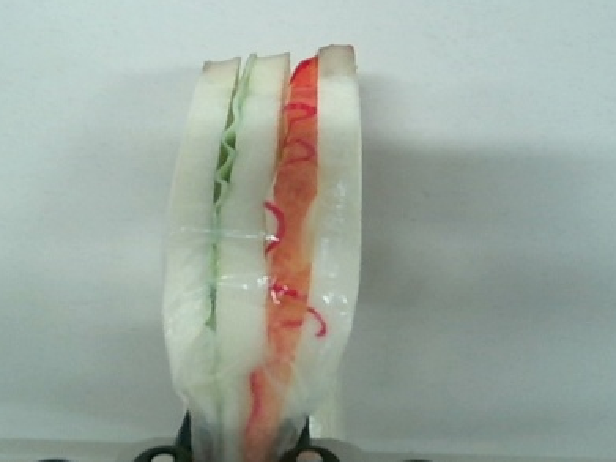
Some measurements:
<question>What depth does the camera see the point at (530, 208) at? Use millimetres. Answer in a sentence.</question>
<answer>From the lens, the point at (530, 208) is about 246 mm away.</answer>
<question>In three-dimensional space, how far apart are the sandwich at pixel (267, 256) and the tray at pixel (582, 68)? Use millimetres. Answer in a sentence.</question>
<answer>The distance separating the sandwich at pixel (267, 256) and the tray at pixel (582, 68) is roughly 159 mm.</answer>
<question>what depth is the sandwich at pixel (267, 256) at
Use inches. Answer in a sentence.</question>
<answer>The sandwich at pixel (267, 256) sits 5.6 in from the camera.</answer>
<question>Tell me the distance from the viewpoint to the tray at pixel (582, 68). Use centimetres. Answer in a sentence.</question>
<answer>Measured from the camera, the tray at pixel (582, 68) is 23.0 cm away.</answer>
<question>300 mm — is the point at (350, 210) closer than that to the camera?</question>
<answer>Yes.</answer>
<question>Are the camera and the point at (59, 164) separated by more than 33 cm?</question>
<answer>No.</answer>
